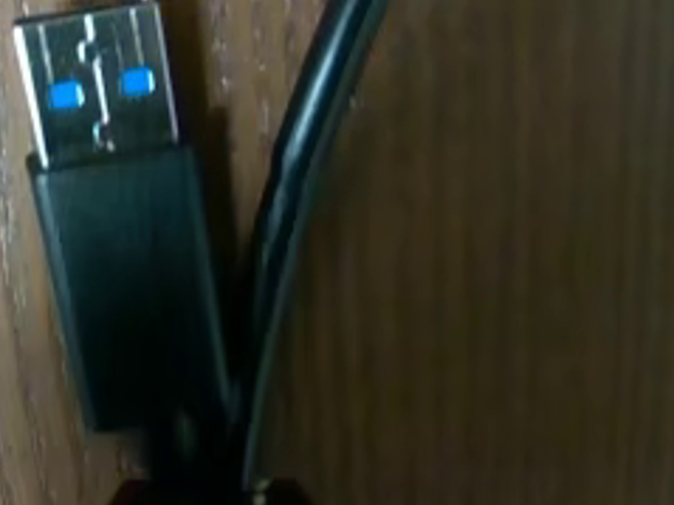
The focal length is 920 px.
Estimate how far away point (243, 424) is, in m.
0.094
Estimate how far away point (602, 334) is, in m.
0.104
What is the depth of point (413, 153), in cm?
9.4
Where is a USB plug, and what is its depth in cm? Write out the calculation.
Pixel: (114, 179)
Endpoints: (81, 11), (165, 435)
Size in pixels = √((165 - 81)² + (435 - 11)²) = 432 px
Real size ≈ 4.2 cm
Distance = focal length · real size / size in pixels = 920 · 4.2 / 432 = 8.9 cm
